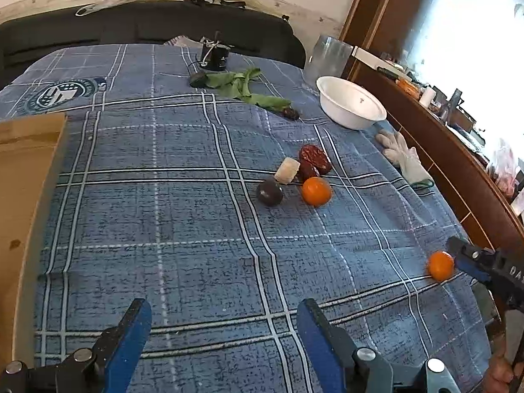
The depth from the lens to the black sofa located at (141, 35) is 94.1 centimeters.
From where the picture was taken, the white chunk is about 25.7 centimeters away.
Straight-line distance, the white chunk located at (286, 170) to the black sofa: 123.0 centimeters.
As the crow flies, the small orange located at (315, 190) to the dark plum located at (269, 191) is 5.0 centimeters.
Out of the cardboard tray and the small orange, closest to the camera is the cardboard tray.
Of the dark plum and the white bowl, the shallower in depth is the dark plum.
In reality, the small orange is 3.2 centimeters wide.
